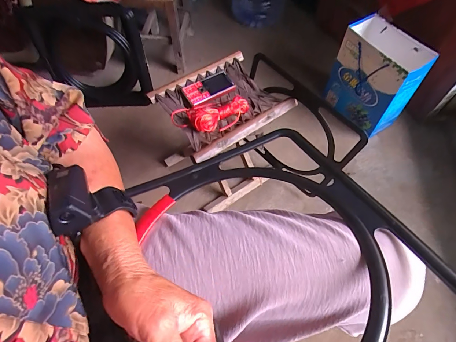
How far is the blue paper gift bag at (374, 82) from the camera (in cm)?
95.0
